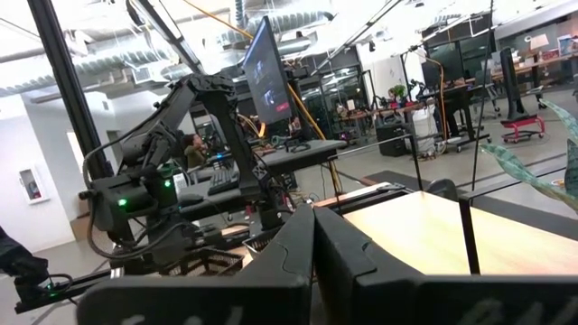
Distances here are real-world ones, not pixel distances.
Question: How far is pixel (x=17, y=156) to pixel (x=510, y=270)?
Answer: 5129 mm

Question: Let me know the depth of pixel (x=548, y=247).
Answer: 406 mm

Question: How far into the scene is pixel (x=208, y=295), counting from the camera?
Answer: 35 mm

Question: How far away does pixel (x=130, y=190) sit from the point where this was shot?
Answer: 445 mm

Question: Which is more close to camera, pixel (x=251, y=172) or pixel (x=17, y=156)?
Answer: pixel (x=251, y=172)

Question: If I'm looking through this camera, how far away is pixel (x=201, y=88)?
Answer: 624 mm

